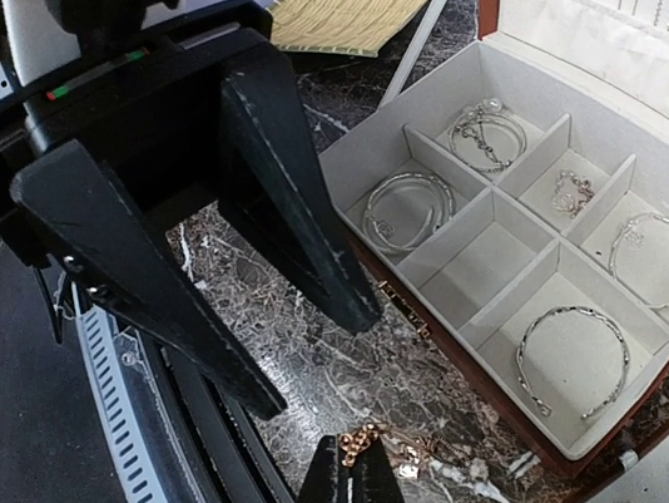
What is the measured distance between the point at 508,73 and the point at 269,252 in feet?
0.77

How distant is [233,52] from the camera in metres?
0.10

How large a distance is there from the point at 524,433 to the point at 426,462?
0.232 ft

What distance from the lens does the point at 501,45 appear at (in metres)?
0.26

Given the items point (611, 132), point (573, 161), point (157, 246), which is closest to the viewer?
point (157, 246)

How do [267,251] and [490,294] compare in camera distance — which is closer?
[267,251]

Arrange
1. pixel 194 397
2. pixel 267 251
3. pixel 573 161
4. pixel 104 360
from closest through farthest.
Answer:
pixel 267 251, pixel 573 161, pixel 194 397, pixel 104 360

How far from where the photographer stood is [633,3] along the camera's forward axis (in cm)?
17.3

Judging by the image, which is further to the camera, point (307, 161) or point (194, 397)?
point (194, 397)

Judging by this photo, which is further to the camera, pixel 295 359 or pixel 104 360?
pixel 104 360

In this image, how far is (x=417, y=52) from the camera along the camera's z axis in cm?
25.3

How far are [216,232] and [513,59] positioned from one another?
0.890 feet

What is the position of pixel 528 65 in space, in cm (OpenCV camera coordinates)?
(12.9, -12.3, 24.7)

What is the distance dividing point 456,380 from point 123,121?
213 mm

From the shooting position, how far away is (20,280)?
45.5 cm

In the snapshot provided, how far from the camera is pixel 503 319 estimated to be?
227 millimetres

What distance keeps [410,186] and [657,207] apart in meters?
0.18

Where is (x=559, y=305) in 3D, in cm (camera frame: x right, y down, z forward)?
(13.0, 3.2, 22.5)

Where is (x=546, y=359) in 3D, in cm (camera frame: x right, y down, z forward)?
(11.7, 6.1, 21.4)

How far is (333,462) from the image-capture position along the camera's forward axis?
3.17 inches

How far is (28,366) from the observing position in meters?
0.37

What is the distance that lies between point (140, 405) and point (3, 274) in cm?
37.8

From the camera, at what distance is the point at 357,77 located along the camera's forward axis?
0.39 m
